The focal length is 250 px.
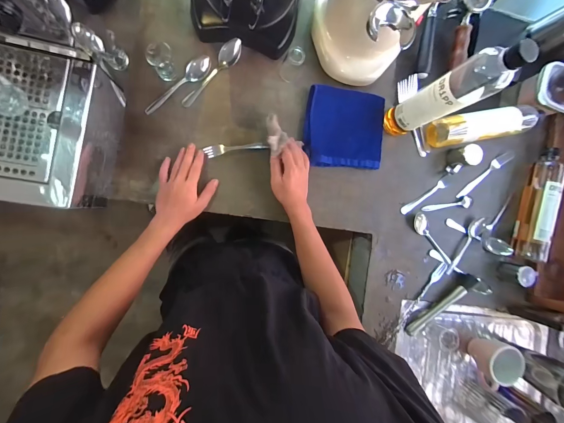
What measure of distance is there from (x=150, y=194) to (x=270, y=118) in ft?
0.938

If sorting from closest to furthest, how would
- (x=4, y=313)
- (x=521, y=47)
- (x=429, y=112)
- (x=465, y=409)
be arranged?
(x=521, y=47) → (x=429, y=112) → (x=465, y=409) → (x=4, y=313)

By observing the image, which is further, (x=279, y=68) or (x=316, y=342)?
(x=279, y=68)

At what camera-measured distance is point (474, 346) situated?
62.6 cm

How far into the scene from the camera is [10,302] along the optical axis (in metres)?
1.233

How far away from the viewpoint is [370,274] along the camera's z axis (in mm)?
593

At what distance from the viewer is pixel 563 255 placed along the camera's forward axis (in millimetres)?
633

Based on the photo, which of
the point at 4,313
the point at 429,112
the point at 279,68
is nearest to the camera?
the point at 429,112

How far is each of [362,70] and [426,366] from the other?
2.352 ft

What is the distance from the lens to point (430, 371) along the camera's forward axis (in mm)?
646

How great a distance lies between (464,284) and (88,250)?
1.631 meters

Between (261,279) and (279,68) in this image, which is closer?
(261,279)

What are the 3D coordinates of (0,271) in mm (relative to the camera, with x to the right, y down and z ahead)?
(-1342, 285, 1179)

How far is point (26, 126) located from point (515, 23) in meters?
1.052

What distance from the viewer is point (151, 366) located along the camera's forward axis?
0.242m

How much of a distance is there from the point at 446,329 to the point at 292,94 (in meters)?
0.638

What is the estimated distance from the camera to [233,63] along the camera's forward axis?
20.58 inches

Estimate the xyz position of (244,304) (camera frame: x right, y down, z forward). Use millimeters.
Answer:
(-50, 120, 330)

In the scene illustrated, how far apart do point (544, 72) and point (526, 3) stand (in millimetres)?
625

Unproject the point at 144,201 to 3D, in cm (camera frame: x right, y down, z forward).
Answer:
(-28.1, -2.1, 51.0)

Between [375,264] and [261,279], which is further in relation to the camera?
[375,264]

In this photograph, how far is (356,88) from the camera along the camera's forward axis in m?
0.592

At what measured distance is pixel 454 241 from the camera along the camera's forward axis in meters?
0.641
